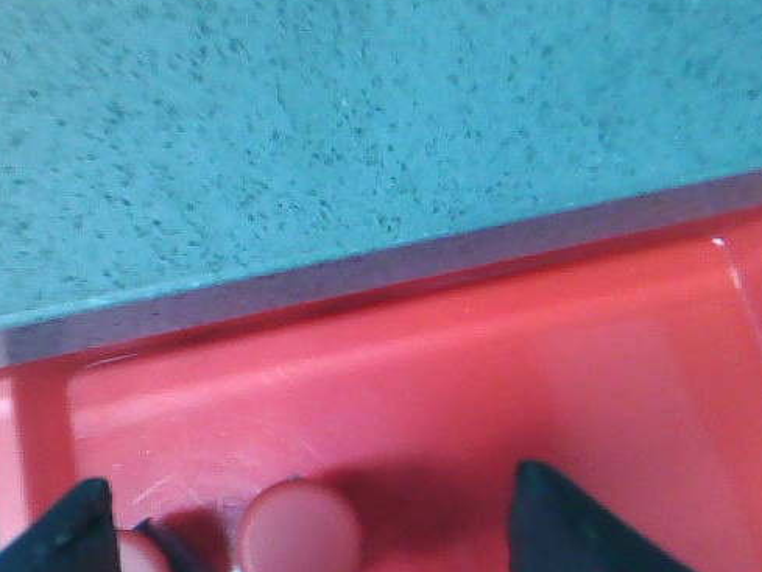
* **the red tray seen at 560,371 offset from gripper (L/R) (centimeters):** 10 right
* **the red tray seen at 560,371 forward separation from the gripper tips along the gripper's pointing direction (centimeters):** 19
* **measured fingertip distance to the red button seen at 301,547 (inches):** 5
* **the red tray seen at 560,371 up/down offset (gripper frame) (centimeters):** 6 down
